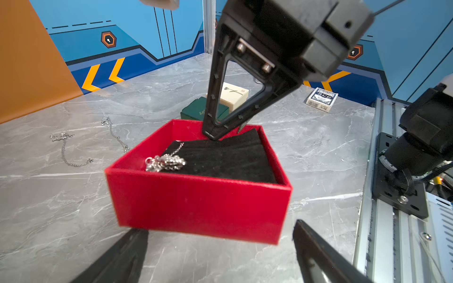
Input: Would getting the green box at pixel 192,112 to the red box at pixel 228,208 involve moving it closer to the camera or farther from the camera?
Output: Closer.
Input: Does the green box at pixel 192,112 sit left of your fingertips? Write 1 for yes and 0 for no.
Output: 1
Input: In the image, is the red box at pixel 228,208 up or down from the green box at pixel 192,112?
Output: Down.
